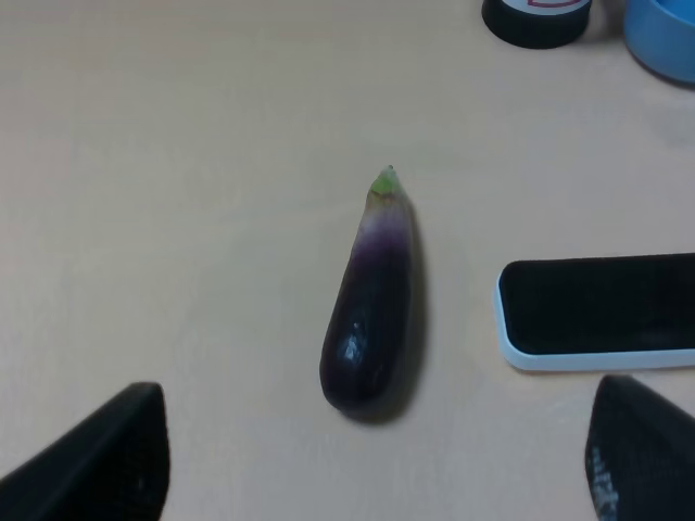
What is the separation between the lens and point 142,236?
1.360 feet

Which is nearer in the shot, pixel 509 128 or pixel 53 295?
pixel 53 295

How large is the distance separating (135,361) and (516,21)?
1.140 feet

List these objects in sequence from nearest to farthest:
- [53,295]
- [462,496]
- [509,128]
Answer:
1. [462,496]
2. [53,295]
3. [509,128]

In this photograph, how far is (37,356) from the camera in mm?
373

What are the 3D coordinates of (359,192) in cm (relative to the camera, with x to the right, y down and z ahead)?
(0.9, -4.2, 42.7)

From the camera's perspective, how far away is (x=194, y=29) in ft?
1.69

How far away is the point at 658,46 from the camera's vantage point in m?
0.45

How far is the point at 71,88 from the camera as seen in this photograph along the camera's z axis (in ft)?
1.59

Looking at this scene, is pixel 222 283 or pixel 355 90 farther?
pixel 355 90

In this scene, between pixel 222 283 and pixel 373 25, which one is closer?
pixel 222 283

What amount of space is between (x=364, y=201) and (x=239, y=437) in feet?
0.54

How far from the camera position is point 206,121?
463 millimetres

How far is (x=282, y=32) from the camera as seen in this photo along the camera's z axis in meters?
0.51

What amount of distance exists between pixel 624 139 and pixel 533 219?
9.4 cm

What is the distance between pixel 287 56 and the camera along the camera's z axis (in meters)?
0.49

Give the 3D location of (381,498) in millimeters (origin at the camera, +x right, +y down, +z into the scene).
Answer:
(17, 119, 327)

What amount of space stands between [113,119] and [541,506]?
366mm

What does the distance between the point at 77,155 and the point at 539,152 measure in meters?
0.31

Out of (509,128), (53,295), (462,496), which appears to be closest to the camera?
(462,496)

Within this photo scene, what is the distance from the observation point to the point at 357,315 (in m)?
0.34

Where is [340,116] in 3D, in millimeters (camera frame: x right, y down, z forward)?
(-4, -98, 461)

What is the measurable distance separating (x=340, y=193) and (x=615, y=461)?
339 millimetres
